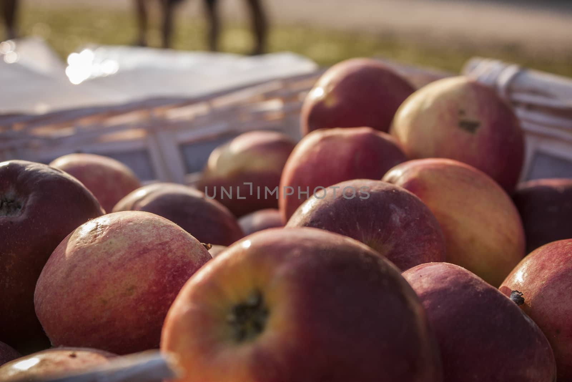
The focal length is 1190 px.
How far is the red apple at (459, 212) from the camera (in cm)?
60.1
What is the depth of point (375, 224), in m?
0.545
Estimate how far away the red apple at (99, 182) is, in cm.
67.6
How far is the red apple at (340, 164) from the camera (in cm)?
62.4
